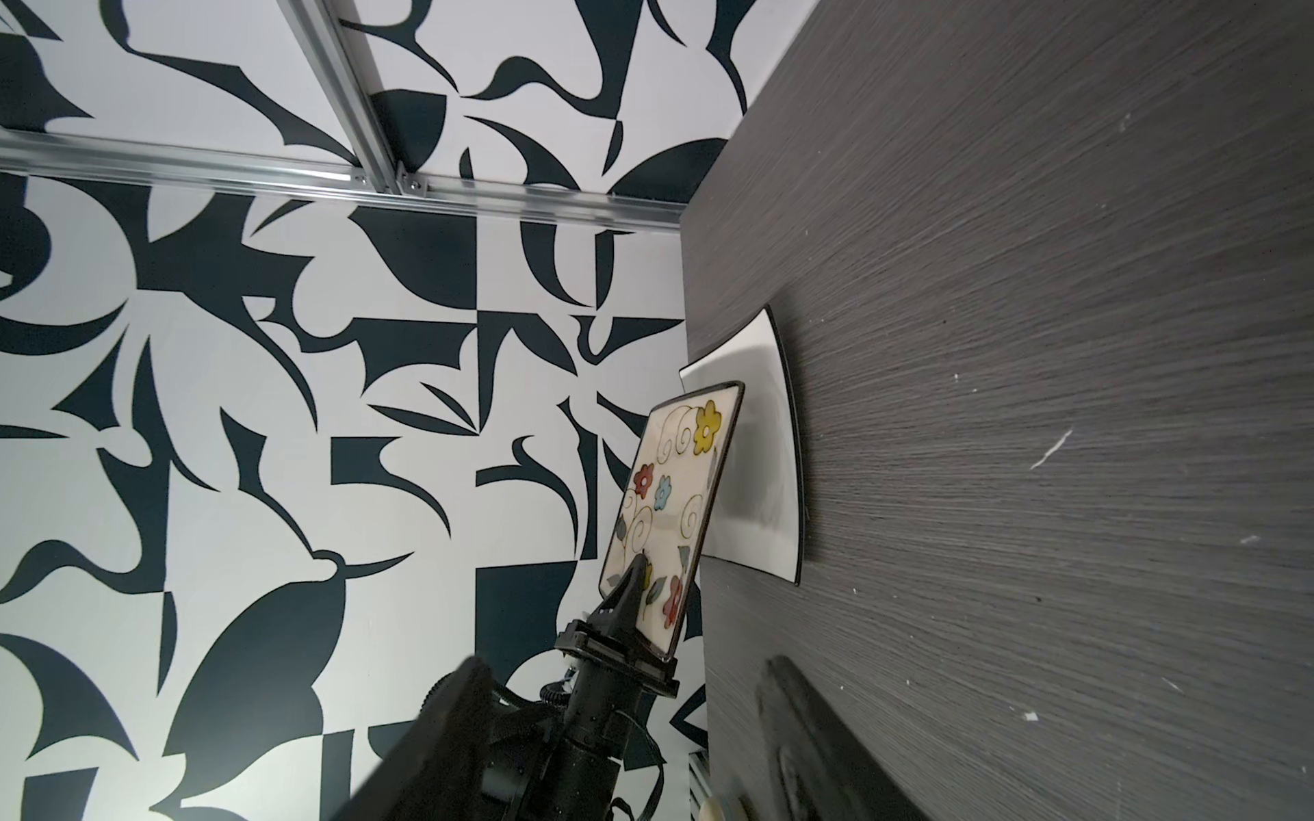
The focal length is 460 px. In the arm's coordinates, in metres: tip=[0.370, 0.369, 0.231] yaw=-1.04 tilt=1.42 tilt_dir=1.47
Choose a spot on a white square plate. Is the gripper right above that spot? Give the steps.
White square plate: at (770, 456)
Going straight down, the gripper lands: right of the image
Offset right in the image ≈ -0.276 m
Offset up in the image ≈ 0.066 m
Image right, in the arm's axes = (cos(yaw), sin(yaw)) = (cos(-1.04), sin(-1.04)) = (0.506, -0.862)
Image up, in the arm's axes = (-sin(yaw), cos(yaw)) = (0.862, 0.506)
Move = offset right × image right + offset up × image up = -0.276 × (0.506, -0.862) + 0.066 × (0.862, 0.506) = (-0.083, 0.271) m
Goal = tip + move = (0.370, 0.369) + (-0.083, 0.271) = (0.287, 0.640) m
Distance to move = √((-0.083)² + 0.271²) = 0.283 m
Lined up (within 0.02 m)? 0.283 ≥ 0.02, so no
